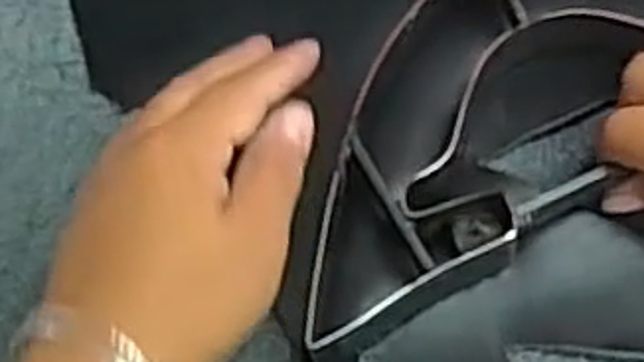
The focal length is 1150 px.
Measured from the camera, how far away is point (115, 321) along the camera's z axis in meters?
0.356

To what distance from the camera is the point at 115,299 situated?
36.0cm

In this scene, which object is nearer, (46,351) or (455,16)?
(46,351)

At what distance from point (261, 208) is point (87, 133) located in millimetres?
135

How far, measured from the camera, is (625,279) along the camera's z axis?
0.444 m

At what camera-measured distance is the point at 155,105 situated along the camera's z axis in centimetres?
41.3

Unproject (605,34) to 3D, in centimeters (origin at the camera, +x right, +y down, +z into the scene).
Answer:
(12.0, -6.2, 48.0)

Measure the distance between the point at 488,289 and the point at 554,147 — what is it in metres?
0.067

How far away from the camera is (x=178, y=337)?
362 mm

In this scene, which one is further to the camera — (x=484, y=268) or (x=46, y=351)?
(x=484, y=268)

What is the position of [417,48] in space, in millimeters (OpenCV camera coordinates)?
(41, -57, 493)

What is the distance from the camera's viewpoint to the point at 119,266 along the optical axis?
36.3 centimetres

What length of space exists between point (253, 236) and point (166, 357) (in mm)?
51

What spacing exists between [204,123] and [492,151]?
0.137 meters

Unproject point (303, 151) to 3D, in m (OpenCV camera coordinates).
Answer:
(-0.007, -0.011, 0.411)

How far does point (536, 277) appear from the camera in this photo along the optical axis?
44.8cm

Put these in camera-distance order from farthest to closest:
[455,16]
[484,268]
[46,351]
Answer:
[455,16], [484,268], [46,351]

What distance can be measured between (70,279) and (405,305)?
0.139 meters

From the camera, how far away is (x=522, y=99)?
0.478 m

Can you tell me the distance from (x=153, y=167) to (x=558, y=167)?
17.6 cm

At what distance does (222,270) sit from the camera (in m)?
0.376

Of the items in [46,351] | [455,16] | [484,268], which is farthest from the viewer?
[455,16]
